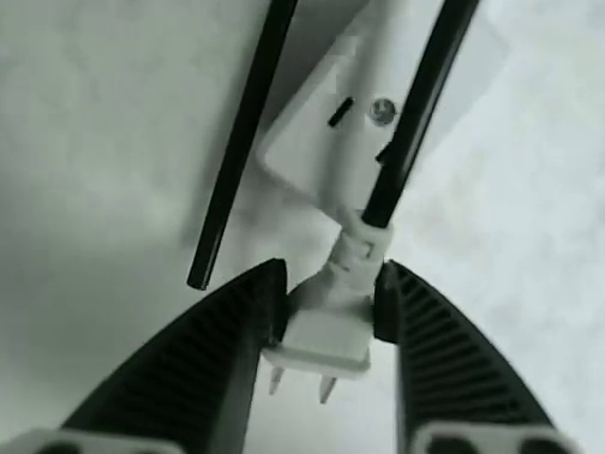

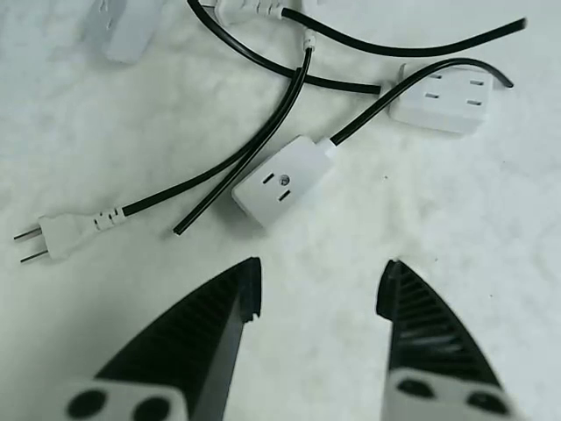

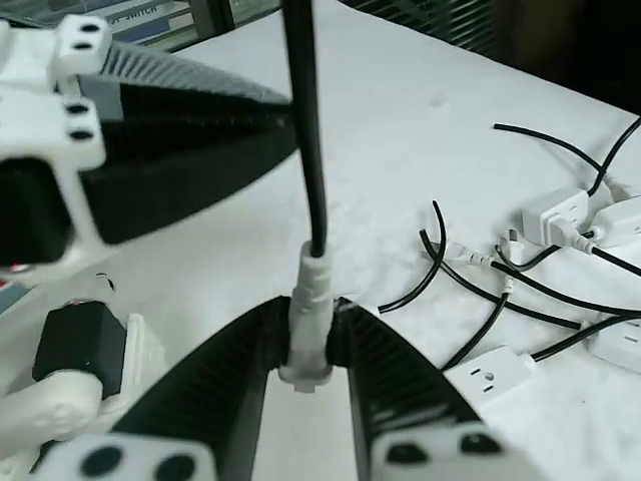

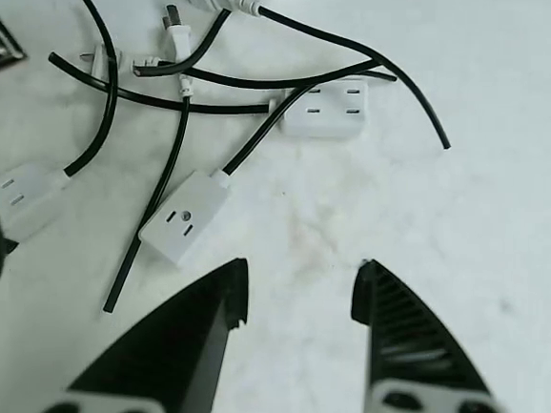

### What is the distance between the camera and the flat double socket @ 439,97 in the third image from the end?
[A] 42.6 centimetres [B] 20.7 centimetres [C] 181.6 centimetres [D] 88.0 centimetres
[B] 20.7 centimetres

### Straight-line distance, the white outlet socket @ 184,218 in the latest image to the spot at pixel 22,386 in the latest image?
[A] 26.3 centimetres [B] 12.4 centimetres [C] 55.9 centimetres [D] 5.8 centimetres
[B] 12.4 centimetres

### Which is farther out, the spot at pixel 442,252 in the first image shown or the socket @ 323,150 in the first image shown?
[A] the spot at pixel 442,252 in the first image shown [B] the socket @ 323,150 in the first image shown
[A] the spot at pixel 442,252 in the first image shown

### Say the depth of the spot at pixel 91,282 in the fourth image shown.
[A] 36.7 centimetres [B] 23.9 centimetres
[B] 23.9 centimetres

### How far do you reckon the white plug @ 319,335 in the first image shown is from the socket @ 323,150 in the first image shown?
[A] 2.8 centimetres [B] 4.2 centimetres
[B] 4.2 centimetres

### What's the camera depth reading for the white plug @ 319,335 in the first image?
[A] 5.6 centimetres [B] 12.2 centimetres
[B] 12.2 centimetres

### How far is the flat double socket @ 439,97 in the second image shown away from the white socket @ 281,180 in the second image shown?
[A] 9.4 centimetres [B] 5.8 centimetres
[A] 9.4 centimetres

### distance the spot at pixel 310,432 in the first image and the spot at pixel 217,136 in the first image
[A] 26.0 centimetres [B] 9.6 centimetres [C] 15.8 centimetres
[B] 9.6 centimetres

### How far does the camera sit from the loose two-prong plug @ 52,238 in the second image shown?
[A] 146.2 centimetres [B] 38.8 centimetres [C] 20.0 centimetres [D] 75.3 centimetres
[C] 20.0 centimetres

